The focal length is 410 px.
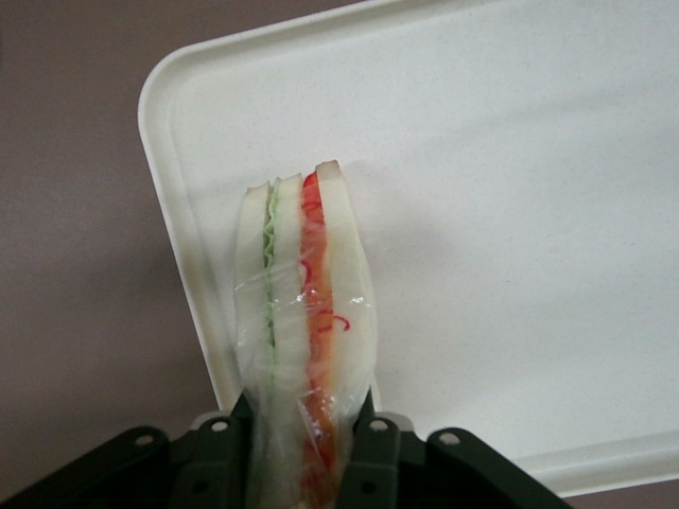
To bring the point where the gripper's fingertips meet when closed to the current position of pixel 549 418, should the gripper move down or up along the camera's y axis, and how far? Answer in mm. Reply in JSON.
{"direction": "down", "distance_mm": 36}

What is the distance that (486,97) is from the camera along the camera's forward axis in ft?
0.662

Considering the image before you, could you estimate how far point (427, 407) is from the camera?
228mm

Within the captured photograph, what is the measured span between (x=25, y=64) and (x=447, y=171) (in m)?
0.219

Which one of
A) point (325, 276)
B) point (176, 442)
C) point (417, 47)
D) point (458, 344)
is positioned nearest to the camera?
point (176, 442)

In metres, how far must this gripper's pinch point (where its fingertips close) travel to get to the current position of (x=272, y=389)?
0.041

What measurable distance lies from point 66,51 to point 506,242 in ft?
0.798

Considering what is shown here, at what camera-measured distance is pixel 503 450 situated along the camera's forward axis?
231 millimetres

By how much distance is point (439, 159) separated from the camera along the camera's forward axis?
0.679 feet

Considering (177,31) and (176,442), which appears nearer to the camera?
(176,442)

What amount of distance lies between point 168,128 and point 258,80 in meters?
0.052

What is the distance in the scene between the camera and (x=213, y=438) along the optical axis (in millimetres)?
110

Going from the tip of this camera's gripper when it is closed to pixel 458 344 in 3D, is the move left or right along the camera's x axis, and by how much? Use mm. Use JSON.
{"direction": "right", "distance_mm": 75}

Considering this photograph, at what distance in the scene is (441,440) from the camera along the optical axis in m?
0.108

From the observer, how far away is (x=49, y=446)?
0.792ft

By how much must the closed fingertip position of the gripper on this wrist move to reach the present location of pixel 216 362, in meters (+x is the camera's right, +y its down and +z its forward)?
(-0.057, 0.004, 0.062)

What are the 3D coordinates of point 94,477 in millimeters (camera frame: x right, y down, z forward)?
(-57, 50, 94)

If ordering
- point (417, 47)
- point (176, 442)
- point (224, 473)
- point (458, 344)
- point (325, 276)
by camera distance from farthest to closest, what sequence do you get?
point (458, 344) → point (417, 47) → point (325, 276) → point (176, 442) → point (224, 473)

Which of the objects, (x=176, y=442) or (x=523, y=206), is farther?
(x=523, y=206)

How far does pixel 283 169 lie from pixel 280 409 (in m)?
0.126

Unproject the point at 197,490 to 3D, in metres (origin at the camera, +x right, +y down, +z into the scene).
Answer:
(-0.030, 0.048, 0.084)

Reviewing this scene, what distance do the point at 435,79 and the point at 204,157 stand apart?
4.79 inches

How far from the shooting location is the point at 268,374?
0.419 feet

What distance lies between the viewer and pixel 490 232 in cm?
21.2

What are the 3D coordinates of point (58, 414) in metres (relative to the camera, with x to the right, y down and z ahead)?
(-0.165, 0.090, 0.238)

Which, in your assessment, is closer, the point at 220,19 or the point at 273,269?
the point at 273,269

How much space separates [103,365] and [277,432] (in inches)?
6.37
